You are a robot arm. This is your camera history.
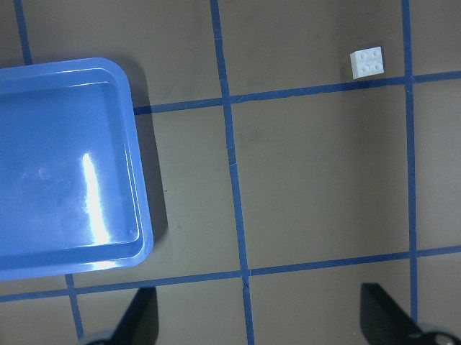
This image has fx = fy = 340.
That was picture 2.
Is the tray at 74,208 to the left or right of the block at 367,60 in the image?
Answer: left
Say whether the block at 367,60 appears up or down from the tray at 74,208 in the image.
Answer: up
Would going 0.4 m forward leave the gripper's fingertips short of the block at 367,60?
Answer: no
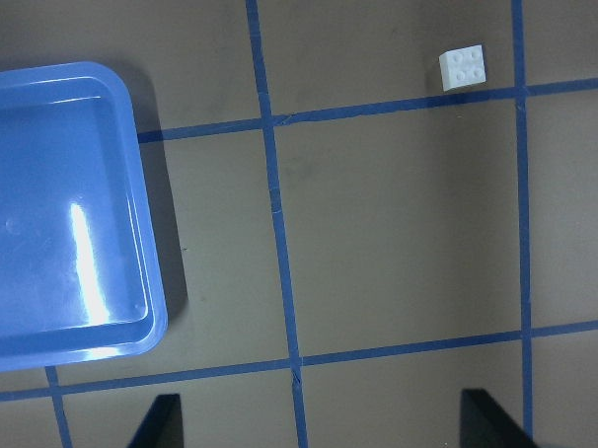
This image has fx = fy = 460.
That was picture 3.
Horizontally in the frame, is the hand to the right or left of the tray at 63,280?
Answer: right
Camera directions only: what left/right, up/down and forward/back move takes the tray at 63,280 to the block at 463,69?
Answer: right: 0.373 m; up: 0.190 m; back: 0.043 m
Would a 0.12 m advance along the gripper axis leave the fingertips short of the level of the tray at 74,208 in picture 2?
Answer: yes
